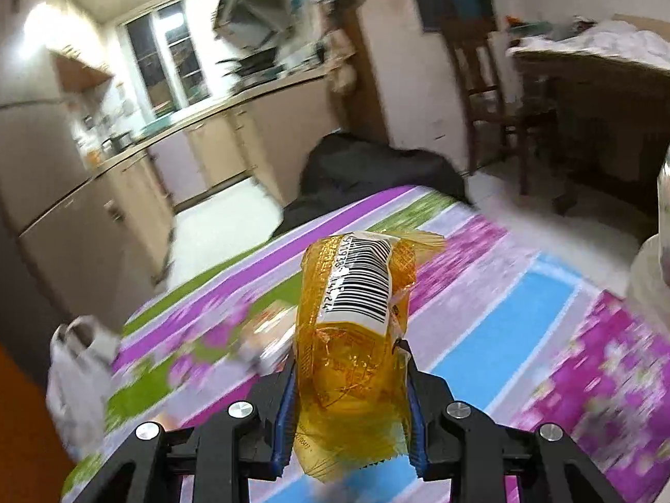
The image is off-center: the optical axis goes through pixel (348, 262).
Give the position of the barcode label in the camera frame (x right, y down, z forward), in cm.

0.2, 0.7, 10.7

